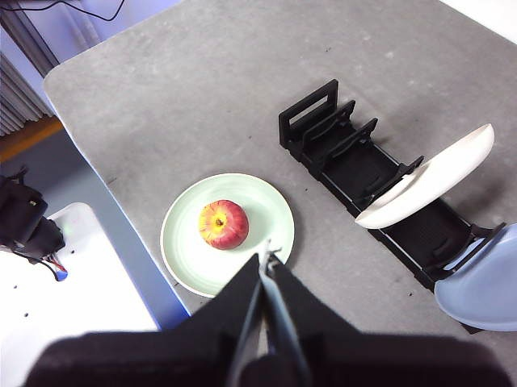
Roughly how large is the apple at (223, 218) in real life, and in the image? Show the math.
True span ≈ 6.9 cm
Opposite edges: (223, 200), (223, 249)
Span in the image = 249 − 200 = 49 px
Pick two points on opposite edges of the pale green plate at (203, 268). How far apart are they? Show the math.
True span ≈ 20.1 cm
Opposite edges: (163, 259), (285, 201)
Span in the image = √((285 − 163)² + (259 − 201)²) = 135 px
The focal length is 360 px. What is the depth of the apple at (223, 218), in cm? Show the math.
Distance = focal length × true span / span in the image = 360 × 6.9 / 49 = 50.7 cm
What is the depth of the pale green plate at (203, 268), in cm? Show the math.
Distance = focal length × true span / span in the image = 360 × 20.1 / 135 = 53.6 cm
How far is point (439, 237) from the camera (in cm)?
53.4
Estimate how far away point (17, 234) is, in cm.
46.1
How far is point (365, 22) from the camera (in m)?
0.771
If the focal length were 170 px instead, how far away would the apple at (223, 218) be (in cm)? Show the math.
Distance = focal length × true span / span in the image = 170 × 6.9 / 49 = 23.9 cm
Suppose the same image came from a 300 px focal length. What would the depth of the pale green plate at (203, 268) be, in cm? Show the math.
Distance = focal length × true span / span in the image = 300 × 20.1 / 135 = 44.7 cm
